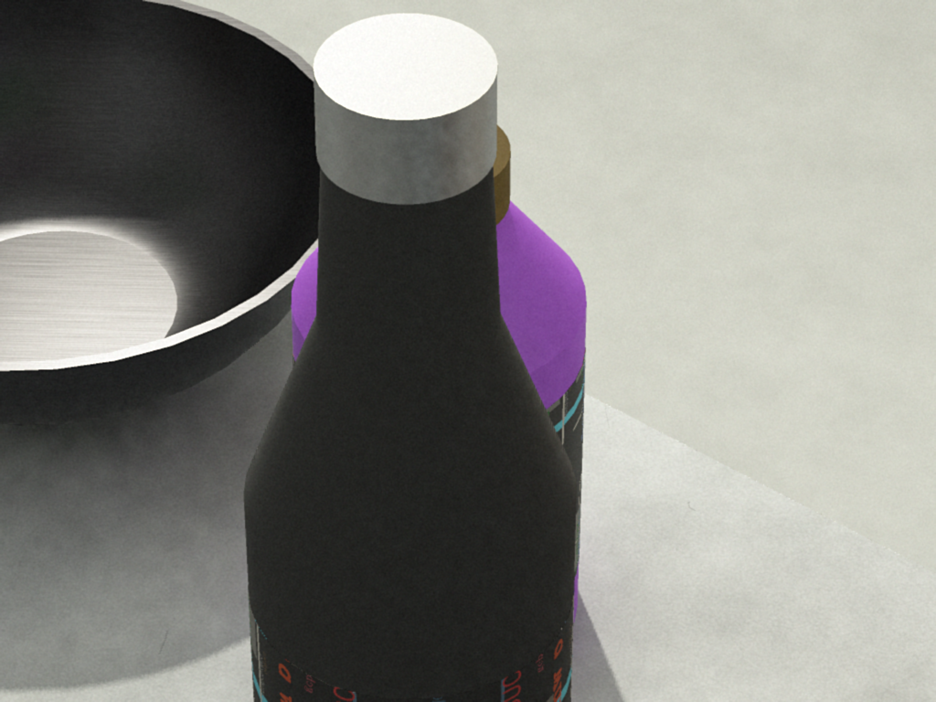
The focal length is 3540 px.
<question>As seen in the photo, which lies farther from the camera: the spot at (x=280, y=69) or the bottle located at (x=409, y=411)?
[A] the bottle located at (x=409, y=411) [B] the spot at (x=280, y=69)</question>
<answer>B</answer>
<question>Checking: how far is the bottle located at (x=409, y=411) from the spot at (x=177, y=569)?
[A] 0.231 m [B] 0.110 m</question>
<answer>A</answer>
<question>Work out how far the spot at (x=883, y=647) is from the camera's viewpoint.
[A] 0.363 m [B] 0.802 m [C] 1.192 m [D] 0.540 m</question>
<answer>B</answer>
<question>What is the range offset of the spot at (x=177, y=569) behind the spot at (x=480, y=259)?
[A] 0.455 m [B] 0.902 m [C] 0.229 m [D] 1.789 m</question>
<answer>C</answer>
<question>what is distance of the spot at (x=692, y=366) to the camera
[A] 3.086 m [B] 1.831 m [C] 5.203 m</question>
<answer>B</answer>
